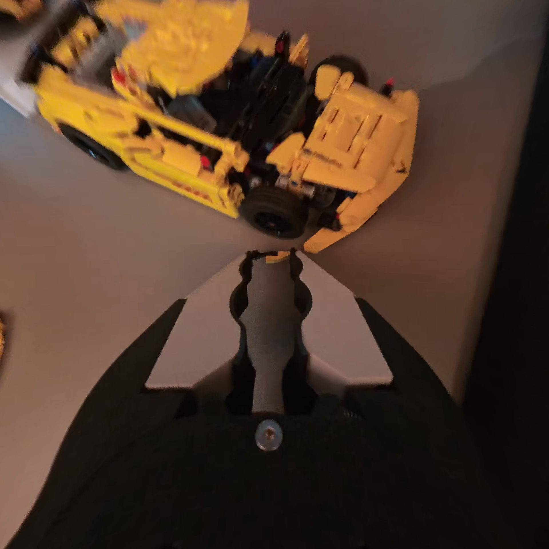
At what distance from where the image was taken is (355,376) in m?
0.066

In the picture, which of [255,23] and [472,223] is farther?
[255,23]

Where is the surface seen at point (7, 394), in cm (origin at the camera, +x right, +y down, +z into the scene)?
(-19.0, 8.6, 16.4)

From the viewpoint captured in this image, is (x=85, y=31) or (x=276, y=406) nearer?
(x=276, y=406)

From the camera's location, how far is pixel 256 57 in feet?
0.510

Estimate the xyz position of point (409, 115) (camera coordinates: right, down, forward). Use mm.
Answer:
(82, -97, 140)

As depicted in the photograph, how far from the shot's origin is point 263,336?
0.501 feet

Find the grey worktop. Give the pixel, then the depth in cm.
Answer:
(89,267), 18.3 cm

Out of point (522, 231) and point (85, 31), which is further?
point (85, 31)

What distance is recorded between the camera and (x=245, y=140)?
13.6cm

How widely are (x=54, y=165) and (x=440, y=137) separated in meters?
0.333

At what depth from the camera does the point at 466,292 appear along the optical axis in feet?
0.471

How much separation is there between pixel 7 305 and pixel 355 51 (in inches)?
14.23

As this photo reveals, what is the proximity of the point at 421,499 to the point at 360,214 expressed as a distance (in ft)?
0.385

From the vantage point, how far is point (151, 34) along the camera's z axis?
0.433 feet

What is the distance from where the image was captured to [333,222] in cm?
14.5

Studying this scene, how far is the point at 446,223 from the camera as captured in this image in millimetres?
156

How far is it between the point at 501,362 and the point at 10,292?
13.37 inches
